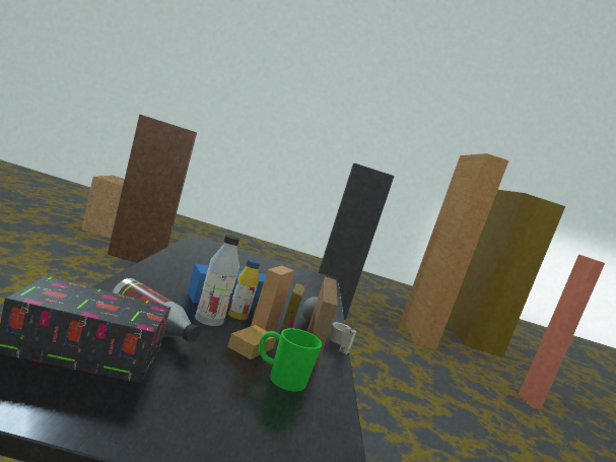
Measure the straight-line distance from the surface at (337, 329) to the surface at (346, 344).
51 millimeters.

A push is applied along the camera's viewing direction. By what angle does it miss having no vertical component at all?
9°.

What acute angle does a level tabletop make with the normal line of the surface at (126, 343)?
0°.

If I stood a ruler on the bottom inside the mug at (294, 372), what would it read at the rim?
75 millimeters.

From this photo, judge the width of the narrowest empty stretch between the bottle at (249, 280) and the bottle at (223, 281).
30 millimeters.

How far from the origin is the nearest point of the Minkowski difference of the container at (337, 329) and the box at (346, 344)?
22 millimeters.

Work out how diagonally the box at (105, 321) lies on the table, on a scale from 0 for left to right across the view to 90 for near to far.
5°.

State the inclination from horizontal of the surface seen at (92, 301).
0°.

